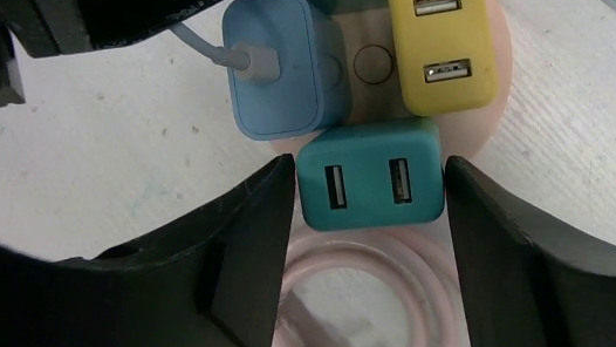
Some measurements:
Question: If a loop walks image rows from top to bottom, which of the teal two-port plug near (370, 176) or the light-blue plug near (283, 63) does it hit first?
Answer: the light-blue plug

Question: If the yellow two-port plug near (443, 41) tows the light-blue plug near (283, 63) behind it, which way is the pair heading in the image, right or left?
Answer: right

Question: If y counts upward from the bottom of the image, does min(y of the teal two-port plug near (370, 176), y of the light-blue plug near (283, 63)) equal the y of the teal two-port plug near (370, 176)?
Answer: yes

Question: Which way would you flick the light-blue plug near (283, 63), right or left from the camera's view, to shrink its gap to the yellow two-port plug near (443, 41)?
Answer: right

